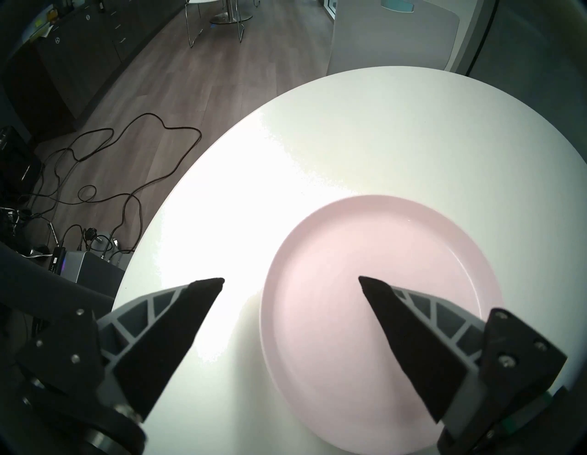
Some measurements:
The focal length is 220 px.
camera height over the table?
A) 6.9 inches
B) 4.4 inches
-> A
